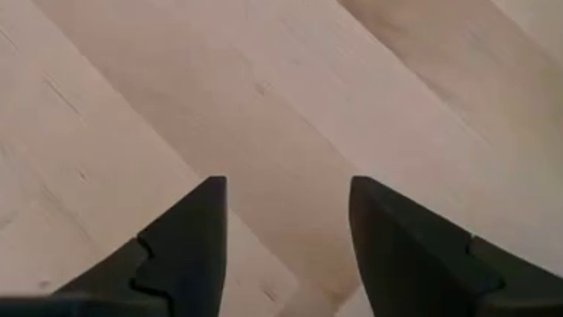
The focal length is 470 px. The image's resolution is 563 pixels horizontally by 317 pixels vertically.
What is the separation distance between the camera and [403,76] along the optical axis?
19.9cm

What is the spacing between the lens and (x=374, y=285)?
95mm

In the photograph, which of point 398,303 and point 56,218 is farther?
point 56,218

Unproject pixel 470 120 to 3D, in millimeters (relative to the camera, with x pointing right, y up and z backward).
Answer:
(77, 16, -199)

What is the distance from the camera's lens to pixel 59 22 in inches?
7.55

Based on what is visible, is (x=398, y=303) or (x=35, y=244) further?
(x=35, y=244)

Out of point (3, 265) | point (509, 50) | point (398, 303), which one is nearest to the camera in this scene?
point (398, 303)

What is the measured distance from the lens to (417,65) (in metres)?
0.20

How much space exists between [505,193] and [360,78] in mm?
74

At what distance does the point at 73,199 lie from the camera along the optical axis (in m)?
0.19

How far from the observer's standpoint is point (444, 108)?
7.84 inches

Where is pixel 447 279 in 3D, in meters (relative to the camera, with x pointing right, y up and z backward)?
(0.023, -0.017, -0.069)

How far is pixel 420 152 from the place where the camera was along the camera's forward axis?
19.7cm

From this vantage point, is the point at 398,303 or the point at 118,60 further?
the point at 118,60

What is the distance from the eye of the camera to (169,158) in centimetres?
19.0

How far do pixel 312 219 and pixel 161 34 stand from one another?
0.325 feet

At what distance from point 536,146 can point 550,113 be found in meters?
0.02

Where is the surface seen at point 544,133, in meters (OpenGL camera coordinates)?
(0.108, 0.011, -0.201)

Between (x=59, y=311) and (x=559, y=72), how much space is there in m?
0.22

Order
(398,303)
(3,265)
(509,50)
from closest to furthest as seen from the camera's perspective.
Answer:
1. (398,303)
2. (3,265)
3. (509,50)

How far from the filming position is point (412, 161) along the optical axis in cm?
19.6

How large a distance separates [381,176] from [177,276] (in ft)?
0.47

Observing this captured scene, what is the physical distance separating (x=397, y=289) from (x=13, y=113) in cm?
17.1
